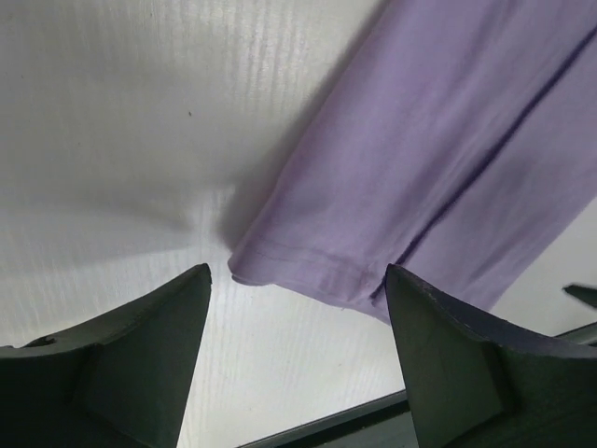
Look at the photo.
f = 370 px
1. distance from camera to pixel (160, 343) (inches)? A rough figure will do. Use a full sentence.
The z-distance from the camera to pixel (160, 343) is 4 in.
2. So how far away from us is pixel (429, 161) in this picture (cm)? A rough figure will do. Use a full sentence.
Measured from the camera, pixel (429, 161) is 19 cm away.
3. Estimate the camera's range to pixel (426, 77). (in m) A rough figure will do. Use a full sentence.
The range from the camera to pixel (426, 77) is 0.16 m.
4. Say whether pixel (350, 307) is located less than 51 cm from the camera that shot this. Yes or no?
Yes
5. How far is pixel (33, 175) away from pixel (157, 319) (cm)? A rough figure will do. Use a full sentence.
The distance separating pixel (33, 175) and pixel (157, 319) is roughly 7 cm.
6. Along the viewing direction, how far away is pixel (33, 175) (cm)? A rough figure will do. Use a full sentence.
The distance between the lens and pixel (33, 175) is 12 cm.
